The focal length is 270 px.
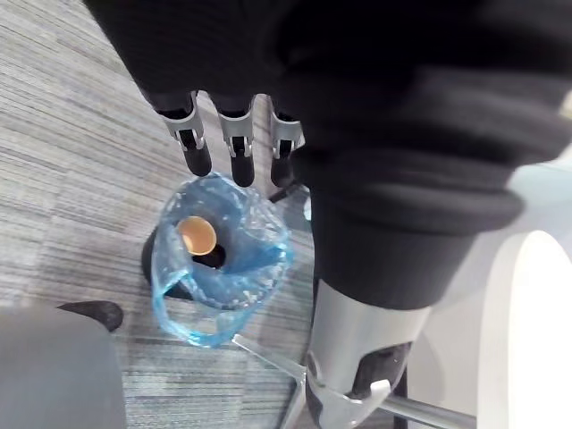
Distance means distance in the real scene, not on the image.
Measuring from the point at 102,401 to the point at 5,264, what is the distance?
0.440 meters

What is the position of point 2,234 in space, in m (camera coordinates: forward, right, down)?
(0.460, -0.501, 0.021)

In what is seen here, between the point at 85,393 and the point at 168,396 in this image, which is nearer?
the point at 85,393

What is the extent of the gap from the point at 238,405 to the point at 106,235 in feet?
1.625

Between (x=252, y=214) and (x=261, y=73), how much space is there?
43.2 cm

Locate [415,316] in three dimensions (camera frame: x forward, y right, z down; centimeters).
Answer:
(7.2, 3.2, 2.5)

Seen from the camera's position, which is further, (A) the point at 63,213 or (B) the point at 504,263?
(A) the point at 63,213

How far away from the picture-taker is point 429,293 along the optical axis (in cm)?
6.5

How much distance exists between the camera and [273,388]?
2.359ft

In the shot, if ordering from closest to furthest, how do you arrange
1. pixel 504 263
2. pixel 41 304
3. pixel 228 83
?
pixel 228 83 < pixel 504 263 < pixel 41 304

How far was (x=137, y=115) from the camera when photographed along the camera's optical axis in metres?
0.635

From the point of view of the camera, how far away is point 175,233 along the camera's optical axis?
1.254 feet

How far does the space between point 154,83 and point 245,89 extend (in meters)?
0.025

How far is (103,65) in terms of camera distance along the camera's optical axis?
24.01 inches

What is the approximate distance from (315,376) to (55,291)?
0.597 m

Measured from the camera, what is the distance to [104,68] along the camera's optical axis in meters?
0.610

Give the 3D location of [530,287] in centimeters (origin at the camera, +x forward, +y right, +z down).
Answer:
(32.9, 28.9, 7.9)

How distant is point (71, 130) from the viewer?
551mm

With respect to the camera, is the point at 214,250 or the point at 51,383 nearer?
the point at 51,383

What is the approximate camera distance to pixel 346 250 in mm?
62

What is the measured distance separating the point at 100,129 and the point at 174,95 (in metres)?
0.650

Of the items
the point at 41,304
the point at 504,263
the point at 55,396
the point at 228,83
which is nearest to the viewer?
the point at 228,83

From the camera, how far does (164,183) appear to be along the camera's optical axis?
64.4 centimetres
